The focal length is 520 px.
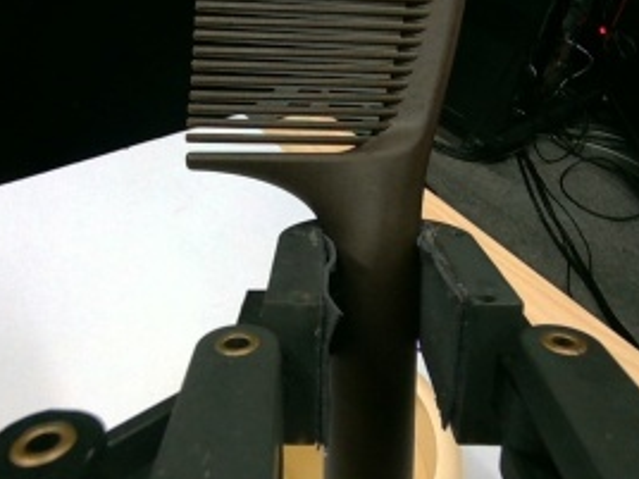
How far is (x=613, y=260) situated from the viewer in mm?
1332

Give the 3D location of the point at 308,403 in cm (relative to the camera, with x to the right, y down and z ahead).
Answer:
(-0.2, 2.5, 7.8)

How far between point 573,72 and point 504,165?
1.325 feet

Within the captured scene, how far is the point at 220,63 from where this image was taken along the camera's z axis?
9.7cm

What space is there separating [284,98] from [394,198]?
0.093ft

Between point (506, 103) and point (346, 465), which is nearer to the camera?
point (346, 465)

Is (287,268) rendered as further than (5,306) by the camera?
No

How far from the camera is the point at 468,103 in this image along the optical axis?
1.606 meters

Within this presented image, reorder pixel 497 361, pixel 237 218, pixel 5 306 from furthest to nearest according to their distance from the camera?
pixel 237 218 → pixel 5 306 → pixel 497 361

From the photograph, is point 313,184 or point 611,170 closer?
point 313,184

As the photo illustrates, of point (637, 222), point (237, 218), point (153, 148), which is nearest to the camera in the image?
point (237, 218)

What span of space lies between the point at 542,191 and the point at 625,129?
36.9cm

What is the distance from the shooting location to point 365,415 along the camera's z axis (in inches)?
3.92

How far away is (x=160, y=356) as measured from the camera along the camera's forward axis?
0.319 metres

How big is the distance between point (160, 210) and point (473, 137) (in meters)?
1.381

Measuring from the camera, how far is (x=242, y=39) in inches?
3.81

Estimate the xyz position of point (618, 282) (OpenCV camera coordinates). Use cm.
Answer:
(74.8, 10.7, 127.7)

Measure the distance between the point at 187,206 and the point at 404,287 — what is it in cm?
34.6

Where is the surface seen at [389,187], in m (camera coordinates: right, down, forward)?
(0.013, -0.010, 0.095)

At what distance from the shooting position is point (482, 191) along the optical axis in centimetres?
151.3

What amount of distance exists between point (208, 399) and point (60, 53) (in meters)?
0.519

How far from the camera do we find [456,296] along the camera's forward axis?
7.6 centimetres

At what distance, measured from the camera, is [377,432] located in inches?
3.95
